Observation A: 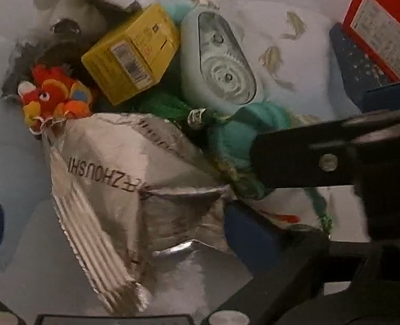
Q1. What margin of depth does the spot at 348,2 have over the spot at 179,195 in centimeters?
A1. 25.9

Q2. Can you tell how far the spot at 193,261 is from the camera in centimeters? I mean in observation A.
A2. 18.7

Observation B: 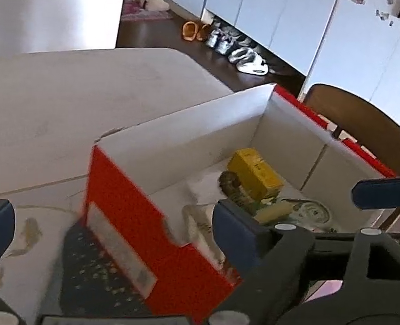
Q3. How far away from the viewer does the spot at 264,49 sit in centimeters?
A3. 254.5

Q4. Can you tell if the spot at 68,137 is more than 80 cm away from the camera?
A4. no

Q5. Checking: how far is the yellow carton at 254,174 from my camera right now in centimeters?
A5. 48.1

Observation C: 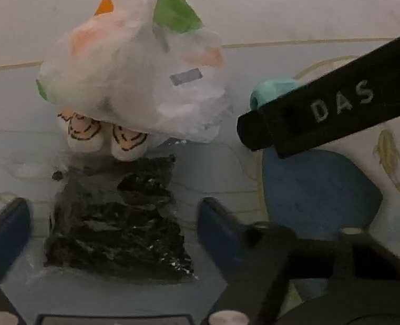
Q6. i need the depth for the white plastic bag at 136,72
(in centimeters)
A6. 13.6

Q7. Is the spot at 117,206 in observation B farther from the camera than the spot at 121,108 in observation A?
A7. yes

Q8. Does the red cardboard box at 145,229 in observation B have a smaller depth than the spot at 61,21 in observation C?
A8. no

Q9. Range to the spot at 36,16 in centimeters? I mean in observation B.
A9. 123.1

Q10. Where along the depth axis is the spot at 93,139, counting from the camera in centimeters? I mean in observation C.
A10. 14.6

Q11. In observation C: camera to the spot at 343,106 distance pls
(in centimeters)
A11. 11.1

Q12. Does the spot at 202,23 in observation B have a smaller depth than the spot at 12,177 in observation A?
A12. no

